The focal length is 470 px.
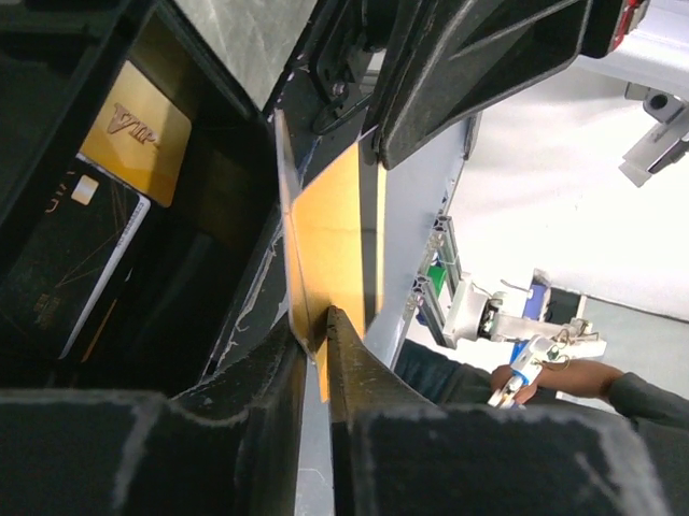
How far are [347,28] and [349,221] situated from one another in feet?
0.97

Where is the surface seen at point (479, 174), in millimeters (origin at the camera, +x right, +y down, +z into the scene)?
(430, -265, 1489)

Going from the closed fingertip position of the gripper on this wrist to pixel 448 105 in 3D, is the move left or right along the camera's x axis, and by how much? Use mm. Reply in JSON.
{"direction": "right", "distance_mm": 43}

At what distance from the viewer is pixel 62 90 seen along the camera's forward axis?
13.4 centimetres

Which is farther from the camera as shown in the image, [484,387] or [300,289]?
[484,387]

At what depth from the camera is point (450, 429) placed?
0.03 meters

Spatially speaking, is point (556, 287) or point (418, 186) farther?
point (556, 287)

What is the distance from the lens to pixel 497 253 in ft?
7.11

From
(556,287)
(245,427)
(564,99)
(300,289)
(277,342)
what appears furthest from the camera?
(556,287)

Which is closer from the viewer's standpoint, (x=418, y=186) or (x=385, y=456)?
(x=385, y=456)

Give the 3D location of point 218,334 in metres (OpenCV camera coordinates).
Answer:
(-0.059, 0.036, 0.215)

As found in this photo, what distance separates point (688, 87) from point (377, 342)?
47.3 centimetres

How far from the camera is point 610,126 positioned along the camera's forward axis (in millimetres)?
1081

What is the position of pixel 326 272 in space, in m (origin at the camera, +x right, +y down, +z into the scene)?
(-0.006, 0.005, 0.143)

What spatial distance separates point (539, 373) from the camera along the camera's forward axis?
1064 millimetres

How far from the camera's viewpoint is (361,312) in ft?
0.54

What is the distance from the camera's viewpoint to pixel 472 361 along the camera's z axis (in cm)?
121.6

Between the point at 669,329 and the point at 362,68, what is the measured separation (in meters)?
2.63

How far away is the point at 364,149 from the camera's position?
14.4 centimetres

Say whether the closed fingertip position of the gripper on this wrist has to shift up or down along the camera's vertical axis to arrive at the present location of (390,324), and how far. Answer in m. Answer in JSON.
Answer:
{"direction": "down", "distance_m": 0.086}

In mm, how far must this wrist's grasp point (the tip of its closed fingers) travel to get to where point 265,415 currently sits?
82

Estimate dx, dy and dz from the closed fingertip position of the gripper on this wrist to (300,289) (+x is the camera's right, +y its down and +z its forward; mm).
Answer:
(-4, -9, -19)

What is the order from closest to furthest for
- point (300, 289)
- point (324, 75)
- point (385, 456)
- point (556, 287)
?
point (385, 456), point (300, 289), point (324, 75), point (556, 287)

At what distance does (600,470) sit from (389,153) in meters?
0.12

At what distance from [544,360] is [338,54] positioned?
909mm

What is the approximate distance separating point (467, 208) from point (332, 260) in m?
1.69

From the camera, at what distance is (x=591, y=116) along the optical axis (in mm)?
1069
